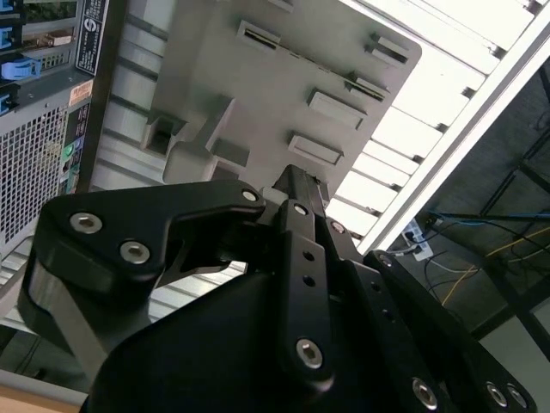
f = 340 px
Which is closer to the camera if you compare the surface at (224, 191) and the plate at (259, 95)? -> surface at (224, 191)
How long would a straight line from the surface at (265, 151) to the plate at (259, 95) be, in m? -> 0.058
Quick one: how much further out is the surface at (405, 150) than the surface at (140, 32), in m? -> 0.051
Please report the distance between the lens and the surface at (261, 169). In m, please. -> 0.376
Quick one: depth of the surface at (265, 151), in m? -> 0.363
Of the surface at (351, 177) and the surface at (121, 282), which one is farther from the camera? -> surface at (351, 177)
